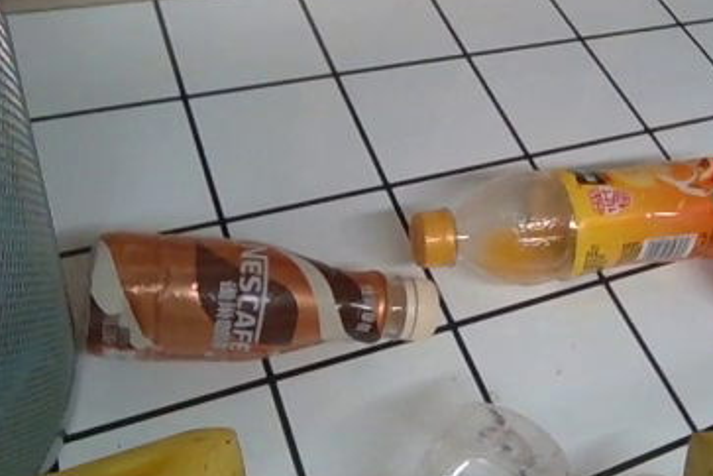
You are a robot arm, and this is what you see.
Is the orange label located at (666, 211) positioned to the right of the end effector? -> yes
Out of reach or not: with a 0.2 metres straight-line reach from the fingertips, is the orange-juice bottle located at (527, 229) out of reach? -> yes
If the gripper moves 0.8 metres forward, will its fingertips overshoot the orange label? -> yes
